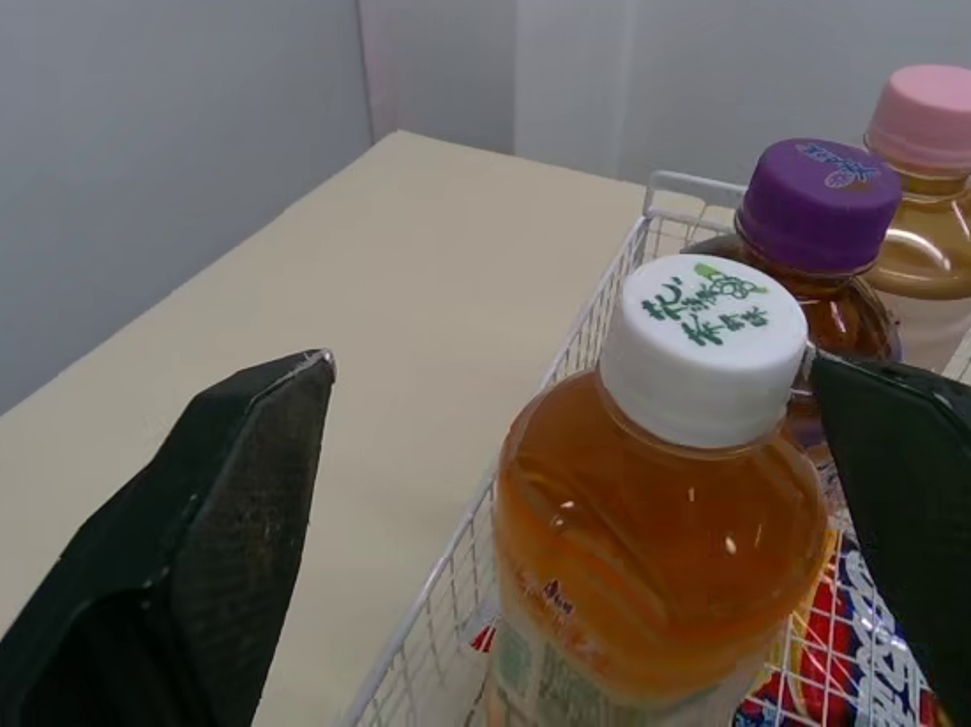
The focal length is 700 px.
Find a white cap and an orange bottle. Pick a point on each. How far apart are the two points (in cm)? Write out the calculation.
White cap: at (705, 346), depth ≈ 10.0 cm
Orange bottle: at (661, 519), depth ≈ 11.3 cm
Gap in the image plane ≈ 2.9 cm
Depth gap = 11.3 - 10.0 = 1.3 cm
Total distance = √(gap in the image plane² + depth gap²) = √(2.9² + 1.3²) = 3.2 cm
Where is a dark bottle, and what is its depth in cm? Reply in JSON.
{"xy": [814, 216], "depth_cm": 14.7}
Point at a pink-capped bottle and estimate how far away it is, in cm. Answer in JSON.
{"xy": [940, 119], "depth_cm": 18.1}
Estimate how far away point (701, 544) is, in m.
0.11
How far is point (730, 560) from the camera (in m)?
0.11
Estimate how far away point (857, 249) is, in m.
0.15
